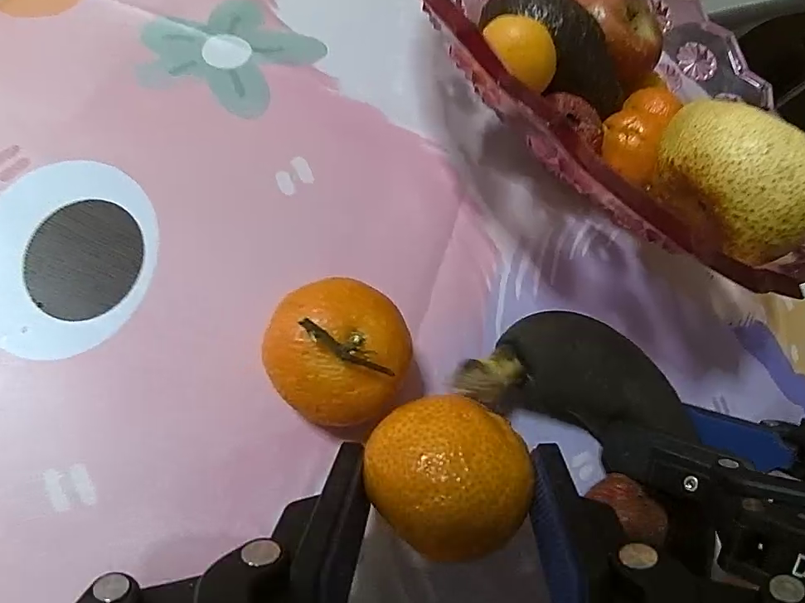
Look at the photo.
width (the orange at (x=446, y=470)) - 0.037 meters
distant one of the yellow pear at (x=732, y=163), the avocado at (x=584, y=69) - The avocado
the orange at (x=446, y=470) camera range - 0.098 meters
